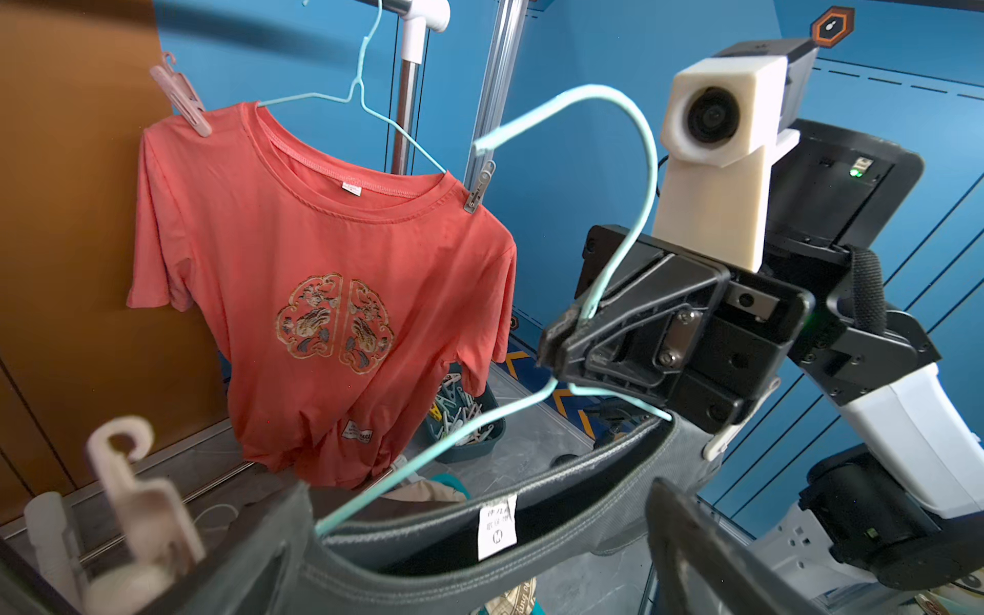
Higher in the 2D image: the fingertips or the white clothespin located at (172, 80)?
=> the white clothespin located at (172, 80)
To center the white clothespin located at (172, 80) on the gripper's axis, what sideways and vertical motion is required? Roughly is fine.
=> left by 11 in, up by 5 in
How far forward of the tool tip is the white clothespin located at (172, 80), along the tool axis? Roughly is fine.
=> 12 in
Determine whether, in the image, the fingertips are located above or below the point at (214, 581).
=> above
